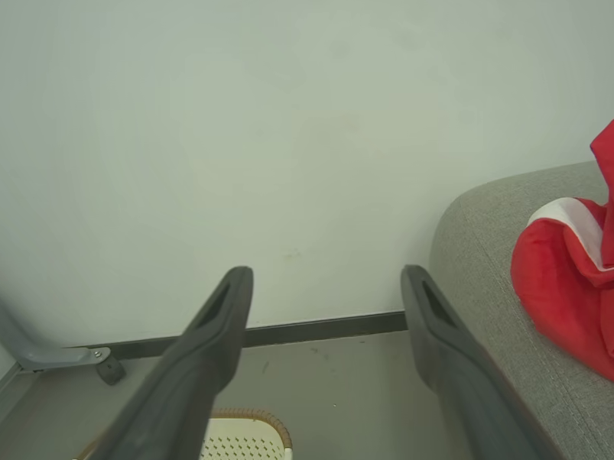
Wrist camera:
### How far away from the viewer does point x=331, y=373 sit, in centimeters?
approximately 69.4 centimeters

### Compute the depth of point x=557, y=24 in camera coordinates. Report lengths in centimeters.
approximately 46.0 centimeters

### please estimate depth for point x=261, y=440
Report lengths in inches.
approximately 19.5 inches

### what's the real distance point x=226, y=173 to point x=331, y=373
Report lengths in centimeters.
approximately 41.0 centimeters

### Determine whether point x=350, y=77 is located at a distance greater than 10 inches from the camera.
yes

